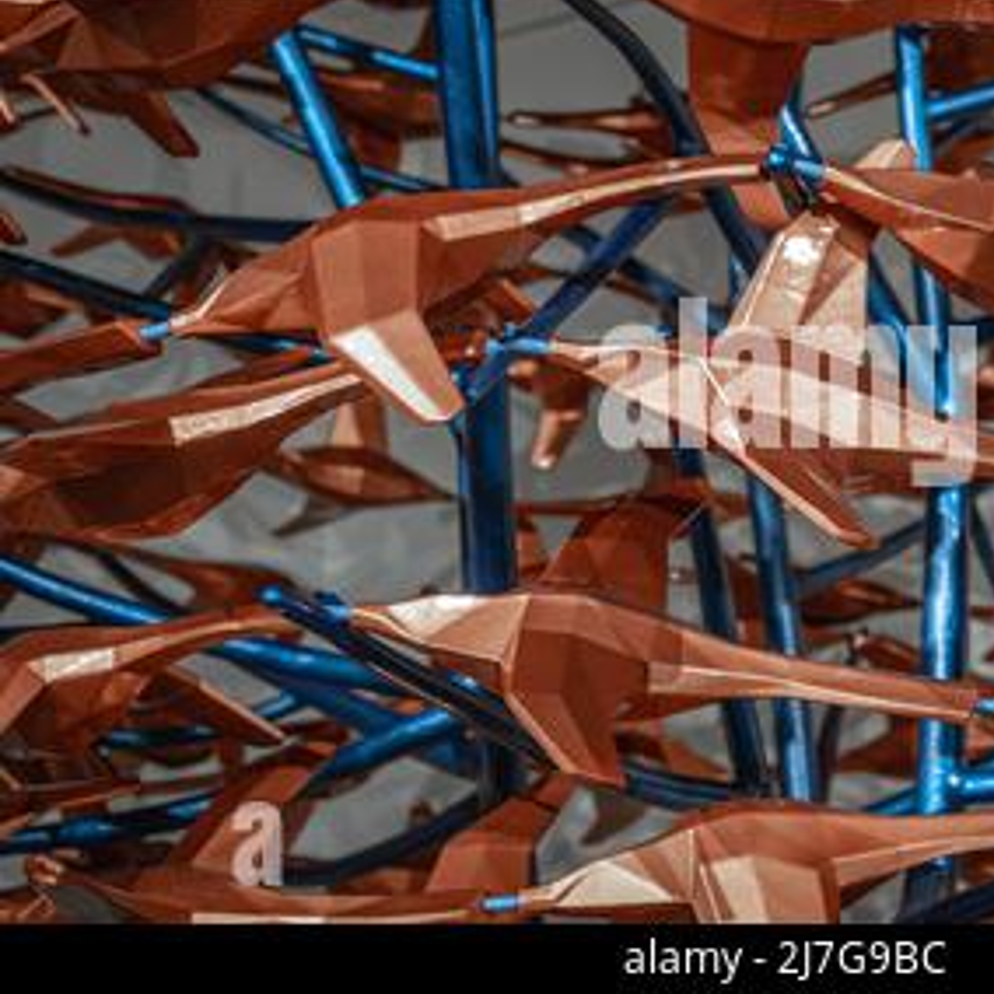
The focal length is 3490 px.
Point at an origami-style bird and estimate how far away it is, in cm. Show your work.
Pixel: (621, 649)
Edges: (348, 614), (978, 691)
Apparent span = sqrt((978 - 348)**2 + (691 - 614)**2) = 635 px
Real span ~ 42.1 cm
Depth = focal length * real span / apparent span = 3490 * 42.1 / 635 = 231.4 cm
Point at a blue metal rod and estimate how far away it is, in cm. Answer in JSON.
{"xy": [491, 407], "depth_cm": 255.0}
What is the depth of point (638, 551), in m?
2.532
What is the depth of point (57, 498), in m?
2.412
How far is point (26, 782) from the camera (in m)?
2.698
